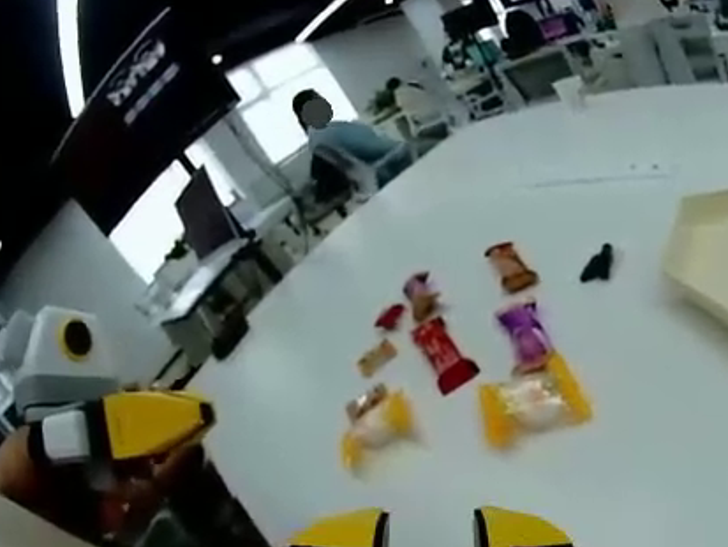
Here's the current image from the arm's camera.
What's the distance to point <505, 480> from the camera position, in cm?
The camera is 19.6 cm from point <505, 480>.
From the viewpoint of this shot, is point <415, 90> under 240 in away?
yep
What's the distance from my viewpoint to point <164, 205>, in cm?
The camera is 404.4 cm from point <164, 205>.
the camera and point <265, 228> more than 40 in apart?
yep
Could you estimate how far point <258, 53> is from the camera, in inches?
It's 181.6 in away.
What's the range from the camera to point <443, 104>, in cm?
It's about 242.3 cm away.
